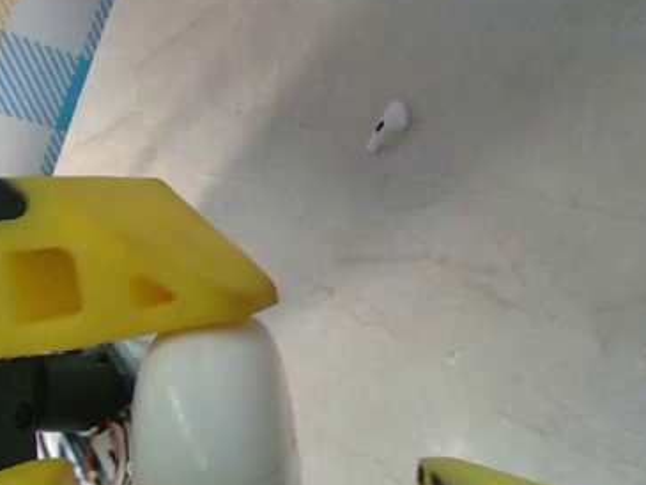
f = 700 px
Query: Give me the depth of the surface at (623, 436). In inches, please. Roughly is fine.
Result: 12 inches
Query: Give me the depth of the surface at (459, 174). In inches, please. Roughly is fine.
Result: 14 inches
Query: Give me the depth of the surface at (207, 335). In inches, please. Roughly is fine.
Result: 4 inches
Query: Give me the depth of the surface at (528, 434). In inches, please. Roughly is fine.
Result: 13 inches
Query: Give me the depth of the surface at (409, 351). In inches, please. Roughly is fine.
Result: 15 inches
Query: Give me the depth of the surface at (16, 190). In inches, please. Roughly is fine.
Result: 4 inches
